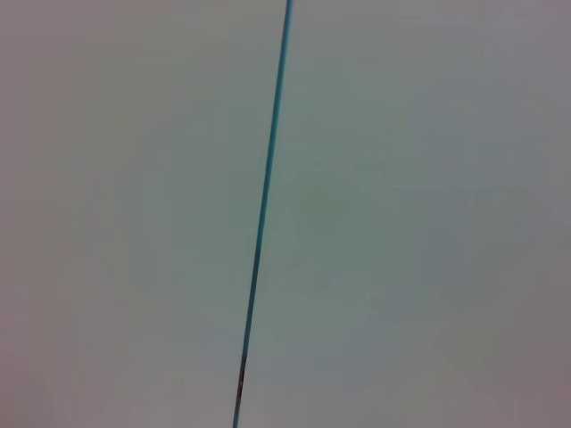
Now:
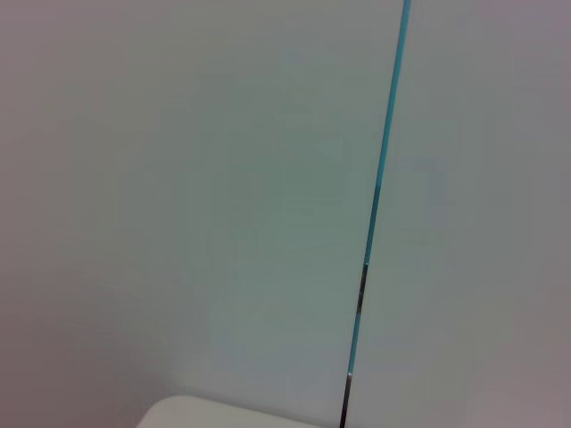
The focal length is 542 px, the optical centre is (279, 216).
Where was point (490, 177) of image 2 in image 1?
[357, 271]
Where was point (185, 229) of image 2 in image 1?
[55, 321]
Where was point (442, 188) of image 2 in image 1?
[314, 281]
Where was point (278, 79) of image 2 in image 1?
[153, 173]
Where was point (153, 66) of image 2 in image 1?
[22, 155]
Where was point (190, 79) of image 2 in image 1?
[62, 170]
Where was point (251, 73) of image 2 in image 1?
[125, 166]
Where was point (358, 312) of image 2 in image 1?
[237, 403]
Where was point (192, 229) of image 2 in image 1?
[63, 321]
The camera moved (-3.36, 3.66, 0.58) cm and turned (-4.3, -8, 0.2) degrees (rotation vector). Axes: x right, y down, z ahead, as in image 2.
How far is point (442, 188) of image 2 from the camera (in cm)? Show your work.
In image 1: (314, 281)
Lens distortion: small
With the camera's turn undone = (314, 281) rotated by (4.3, 8, -0.2) degrees = (391, 241)
Shift in y = 241 - 188 = 53 px
Pixels from centre = 241 - 216 = 25 px
Depth = (focal length * move down - pixels from centre * move ahead) / shift = (542 * 3.66 - 25 * 0.58) / 53 = (1983.72 - 14.5) / 53 = 1969.22 / 53 = 37.2 cm
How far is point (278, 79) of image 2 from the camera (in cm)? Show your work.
In image 1: (153, 173)
Lens distortion: small
With the camera's turn undone = (153, 173) rotated by (4.3, 8, -0.2) degrees = (230, 133)
Shift in y = 133 - 79 = 54 px
Pixels from centre = 133 - 216 = -83 px
Depth = (focal length * move down - pixels from centre * move ahead) / shift = (542 * 3.66 - (-83) * 0.58) / 54 = (1983.72 - (-48.14)) / 54 = 2031.86 / 54 = 37.6 cm
